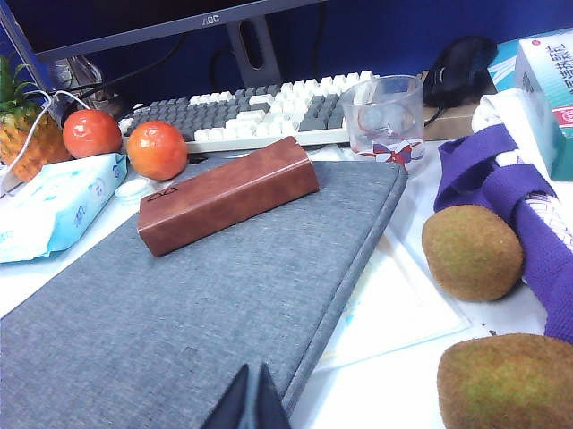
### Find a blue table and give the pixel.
I can't tell, because I don't see any blue table.

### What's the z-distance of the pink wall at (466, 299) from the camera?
There isn't a pink wall in this view.

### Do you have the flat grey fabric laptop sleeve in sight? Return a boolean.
True

